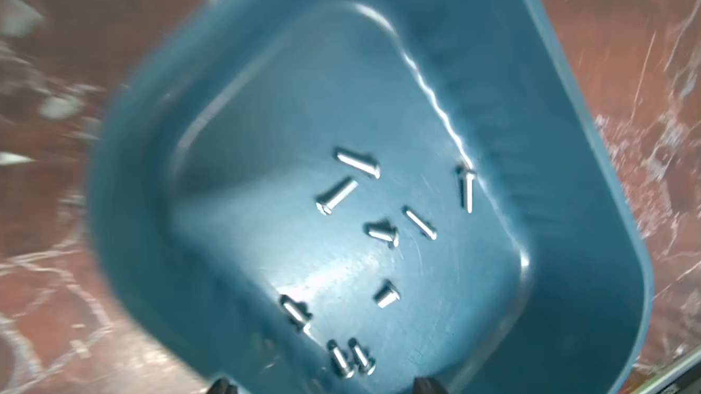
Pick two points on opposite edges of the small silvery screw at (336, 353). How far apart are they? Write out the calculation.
True size ≈ 2.4 cm
Edge pixels: (329, 341), (349, 377)
Size in pixels = sqrt((349 - 329)^2 + (377 - 341)^2) = 41 px
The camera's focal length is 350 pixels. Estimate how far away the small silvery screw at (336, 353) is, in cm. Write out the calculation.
Distance = focal length * true size / size in pixels = 350 * 2.4 / 41 = 20.5 cm
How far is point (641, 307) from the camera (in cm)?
18.6
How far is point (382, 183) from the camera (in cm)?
19.0
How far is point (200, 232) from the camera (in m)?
0.159
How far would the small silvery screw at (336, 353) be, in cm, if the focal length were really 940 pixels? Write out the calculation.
Distance = focal length * true size / size in pixels = 940 * 2.4 / 41 = 55.0 cm
